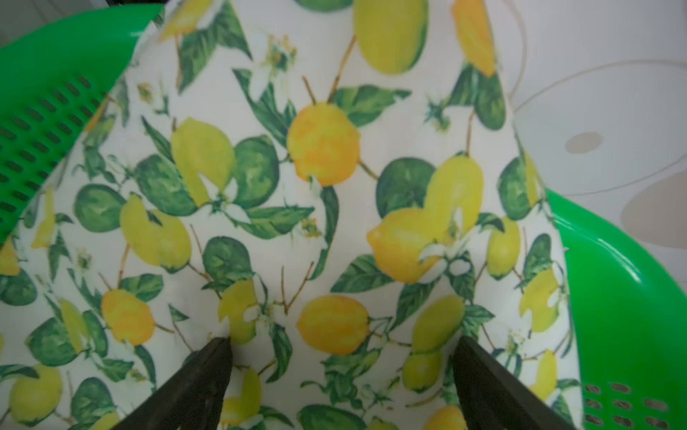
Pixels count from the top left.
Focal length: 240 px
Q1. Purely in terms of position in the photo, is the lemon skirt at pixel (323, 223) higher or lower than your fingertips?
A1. The lemon skirt at pixel (323, 223) is higher in the photo.

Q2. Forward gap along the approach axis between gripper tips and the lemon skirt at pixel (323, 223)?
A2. The lemon skirt at pixel (323, 223): 0.008 m.

